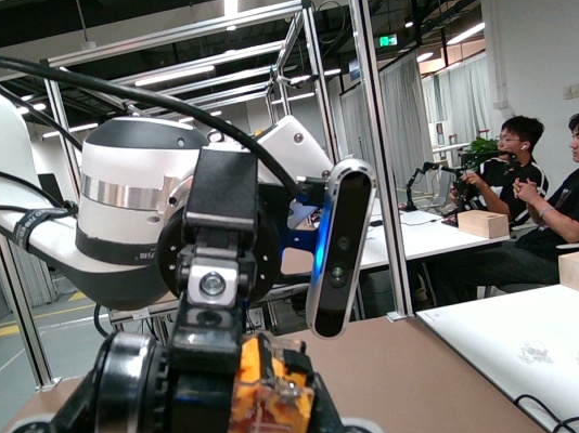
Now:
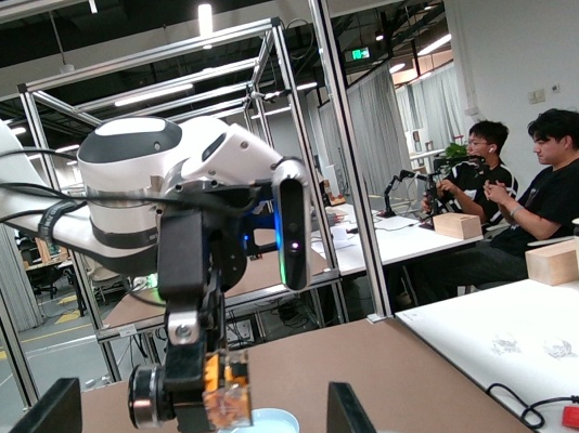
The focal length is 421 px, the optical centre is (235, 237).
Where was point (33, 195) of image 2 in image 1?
moved
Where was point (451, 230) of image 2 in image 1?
[477, 228]
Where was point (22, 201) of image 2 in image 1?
moved
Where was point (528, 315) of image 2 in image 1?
[560, 323]
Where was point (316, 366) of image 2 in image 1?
[333, 363]
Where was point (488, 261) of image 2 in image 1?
[512, 262]
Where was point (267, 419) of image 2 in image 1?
hidden
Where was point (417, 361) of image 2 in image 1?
[440, 364]
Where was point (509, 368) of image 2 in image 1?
[539, 379]
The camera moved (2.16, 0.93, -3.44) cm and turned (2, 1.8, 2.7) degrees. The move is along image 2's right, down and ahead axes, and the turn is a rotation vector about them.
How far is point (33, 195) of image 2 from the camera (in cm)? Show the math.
Match in image 1: it moved, so can't triangulate
Estimated depth ≈ 45.8 cm
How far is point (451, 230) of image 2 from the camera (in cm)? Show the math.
Match in image 1: (477, 228)
Lens distortion: small
Corrected for the turn = (477, 228) rotated by (-2, -1.8, -2.7) degrees = (459, 232)
Parallax in x = 459 - 451 = 8 px, too small to triangulate
Estimated depth ≈ 208.2 cm
